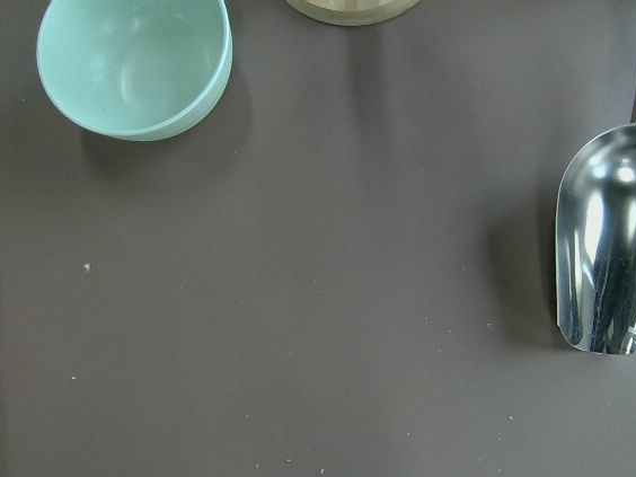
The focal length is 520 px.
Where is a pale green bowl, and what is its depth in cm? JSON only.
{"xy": [137, 70], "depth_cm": 39.3}
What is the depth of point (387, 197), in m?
0.379
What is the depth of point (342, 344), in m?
0.369
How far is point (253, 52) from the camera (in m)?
0.402
